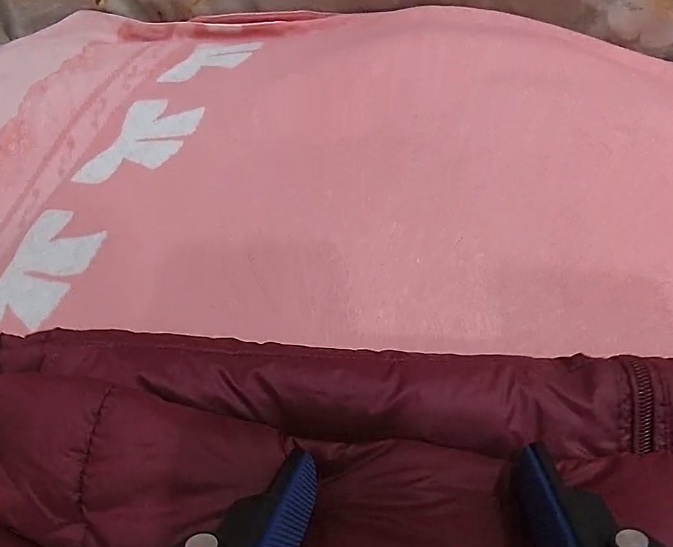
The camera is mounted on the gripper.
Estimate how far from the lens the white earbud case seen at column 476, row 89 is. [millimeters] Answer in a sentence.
I can't find the white earbud case in this picture.

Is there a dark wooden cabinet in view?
nope

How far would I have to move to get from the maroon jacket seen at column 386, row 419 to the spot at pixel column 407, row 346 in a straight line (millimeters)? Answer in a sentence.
The spot at pixel column 407, row 346 lies at a distance from the maroon jacket seen at column 386, row 419 of about 68 millimeters.

